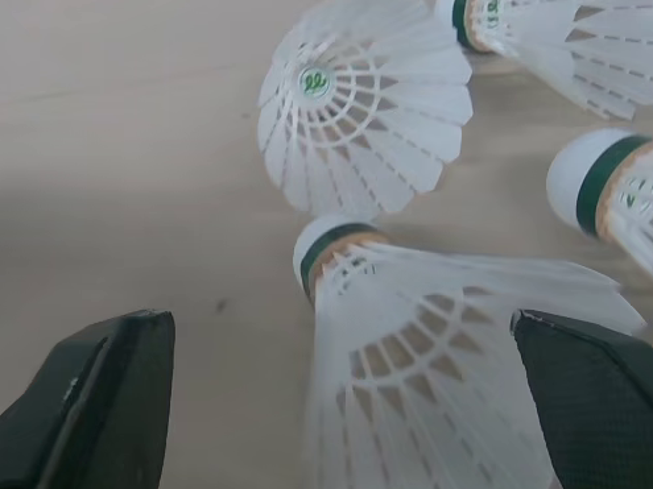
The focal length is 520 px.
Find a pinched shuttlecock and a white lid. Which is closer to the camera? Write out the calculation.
Pinched shuttlecock: pixel (364, 102), depth ≈ 16.6 cm
White lid: pixel (573, 162), depth ≈ 13.4 cm
Comparison: 13.4 < 16.6
Closer to the camera: white lid
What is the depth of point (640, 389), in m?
0.066
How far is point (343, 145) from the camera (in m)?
0.166
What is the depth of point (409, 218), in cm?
15.9
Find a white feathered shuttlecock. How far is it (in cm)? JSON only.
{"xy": [596, 27], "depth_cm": 15.1}
